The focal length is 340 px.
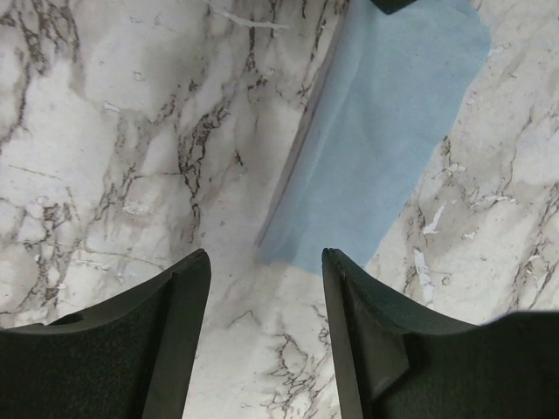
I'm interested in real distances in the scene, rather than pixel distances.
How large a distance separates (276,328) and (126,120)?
0.132 metres

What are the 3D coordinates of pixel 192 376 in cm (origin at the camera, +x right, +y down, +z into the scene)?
(-5.2, 9.4, 19.6)

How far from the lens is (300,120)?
0.157 meters

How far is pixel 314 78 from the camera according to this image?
0.496ft

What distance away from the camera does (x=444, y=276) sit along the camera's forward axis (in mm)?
202

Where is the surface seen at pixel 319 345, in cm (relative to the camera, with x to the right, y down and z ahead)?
(2.2, 7.8, 20.4)

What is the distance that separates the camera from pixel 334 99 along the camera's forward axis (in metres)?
0.156

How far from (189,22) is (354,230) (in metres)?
0.122

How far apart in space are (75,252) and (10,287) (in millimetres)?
36

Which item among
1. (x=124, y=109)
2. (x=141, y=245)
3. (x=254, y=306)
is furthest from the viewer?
(x=254, y=306)

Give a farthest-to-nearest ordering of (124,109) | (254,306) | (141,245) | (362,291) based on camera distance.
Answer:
(254,306) → (141,245) → (124,109) → (362,291)

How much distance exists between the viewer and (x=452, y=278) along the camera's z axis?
0.667 feet

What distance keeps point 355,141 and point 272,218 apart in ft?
0.180

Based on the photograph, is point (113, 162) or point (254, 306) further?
point (254, 306)

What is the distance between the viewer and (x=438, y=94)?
0.163 metres

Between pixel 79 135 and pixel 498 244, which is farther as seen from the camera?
pixel 498 244

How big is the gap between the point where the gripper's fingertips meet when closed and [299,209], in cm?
3.4

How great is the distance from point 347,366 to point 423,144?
0.386 ft

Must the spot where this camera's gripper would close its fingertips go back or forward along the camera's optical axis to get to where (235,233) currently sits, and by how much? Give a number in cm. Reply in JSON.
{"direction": "forward", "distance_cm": 2.1}

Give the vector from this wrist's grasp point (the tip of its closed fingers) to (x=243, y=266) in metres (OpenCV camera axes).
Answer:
(-0.013, 0.009, 0.028)

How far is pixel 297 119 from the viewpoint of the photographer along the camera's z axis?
0.512ft

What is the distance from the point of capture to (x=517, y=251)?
204 mm

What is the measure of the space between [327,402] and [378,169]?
15.5 cm

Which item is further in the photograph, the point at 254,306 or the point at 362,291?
the point at 254,306

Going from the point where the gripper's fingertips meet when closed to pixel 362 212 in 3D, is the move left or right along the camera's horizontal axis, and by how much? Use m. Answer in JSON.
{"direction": "right", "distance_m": 0.048}

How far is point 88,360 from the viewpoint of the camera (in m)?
0.055

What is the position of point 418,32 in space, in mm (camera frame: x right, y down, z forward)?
(61, -81, 152)
